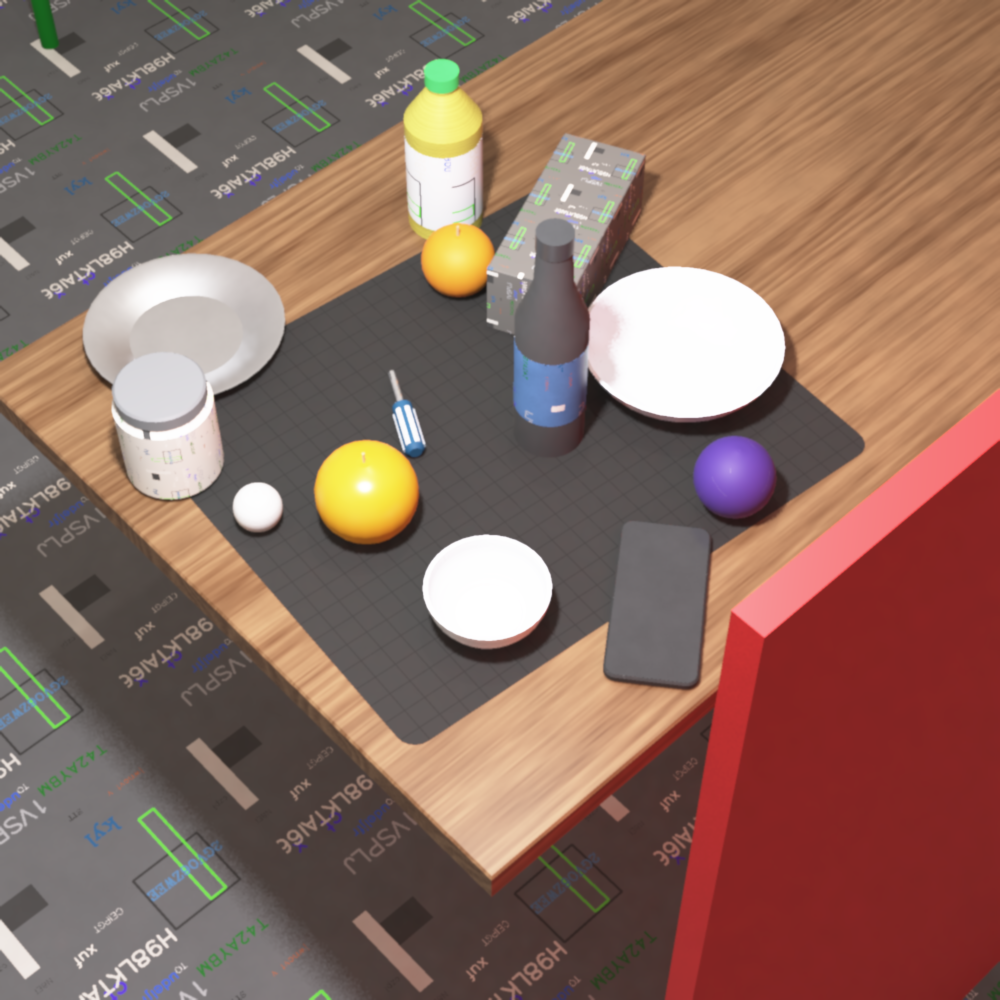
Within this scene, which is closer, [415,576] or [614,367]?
[415,576]

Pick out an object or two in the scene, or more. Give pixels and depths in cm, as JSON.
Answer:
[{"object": "plate", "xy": [187, 317], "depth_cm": 168.0}, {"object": "ball", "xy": [734, 477], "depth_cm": 149.7}]

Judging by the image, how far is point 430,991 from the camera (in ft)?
6.586

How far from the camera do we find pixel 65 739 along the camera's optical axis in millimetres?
2198

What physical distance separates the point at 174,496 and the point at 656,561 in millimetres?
397

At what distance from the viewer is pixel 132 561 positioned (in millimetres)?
2356

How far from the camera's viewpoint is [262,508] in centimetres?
150.9

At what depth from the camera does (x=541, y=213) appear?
1662mm

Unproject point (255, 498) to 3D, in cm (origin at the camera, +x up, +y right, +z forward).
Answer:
(0.1, -19.5, 150.9)

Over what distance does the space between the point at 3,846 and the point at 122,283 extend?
0.751 meters

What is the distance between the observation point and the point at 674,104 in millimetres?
1864

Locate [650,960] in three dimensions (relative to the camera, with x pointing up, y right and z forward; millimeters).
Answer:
(-494, 162, 2029)

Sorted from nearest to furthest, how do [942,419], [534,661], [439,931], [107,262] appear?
[534,661] → [942,419] → [439,931] → [107,262]

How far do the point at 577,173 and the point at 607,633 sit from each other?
0.456m

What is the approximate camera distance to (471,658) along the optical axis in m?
1.462

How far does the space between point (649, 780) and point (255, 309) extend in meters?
0.793

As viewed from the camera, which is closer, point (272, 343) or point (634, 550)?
point (634, 550)

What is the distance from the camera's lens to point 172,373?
4.947ft
